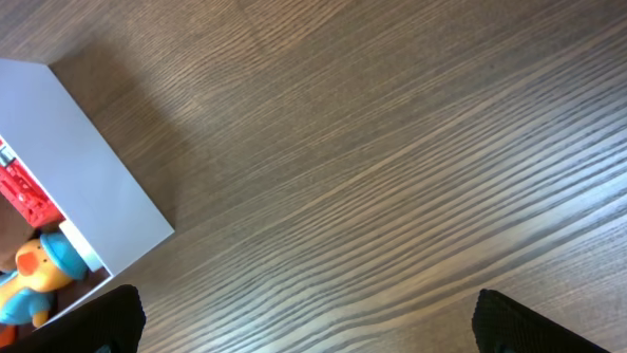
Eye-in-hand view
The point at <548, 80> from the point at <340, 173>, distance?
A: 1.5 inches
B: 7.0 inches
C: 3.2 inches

B

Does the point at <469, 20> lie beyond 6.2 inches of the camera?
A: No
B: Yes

B

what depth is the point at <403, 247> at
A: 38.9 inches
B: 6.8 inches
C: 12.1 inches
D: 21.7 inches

C

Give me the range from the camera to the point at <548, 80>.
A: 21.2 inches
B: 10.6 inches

B

